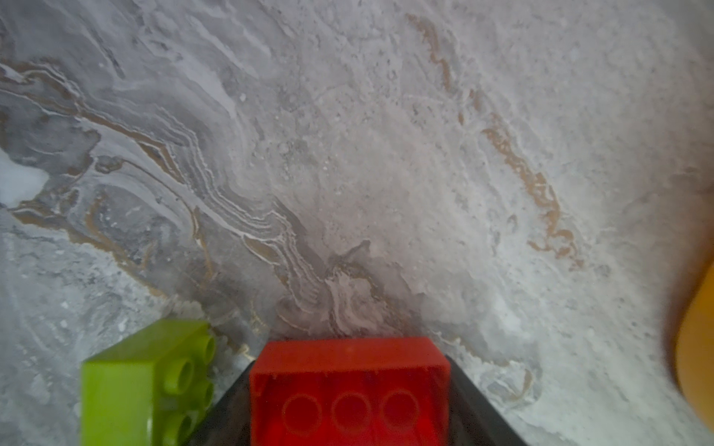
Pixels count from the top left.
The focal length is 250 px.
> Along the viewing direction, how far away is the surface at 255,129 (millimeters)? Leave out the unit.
99
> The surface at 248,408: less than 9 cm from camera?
yes
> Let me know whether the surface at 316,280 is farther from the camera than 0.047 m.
yes
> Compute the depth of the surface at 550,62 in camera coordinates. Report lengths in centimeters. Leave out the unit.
10.7
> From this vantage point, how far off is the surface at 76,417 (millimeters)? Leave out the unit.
97
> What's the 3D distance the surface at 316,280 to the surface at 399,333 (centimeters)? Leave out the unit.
4.1
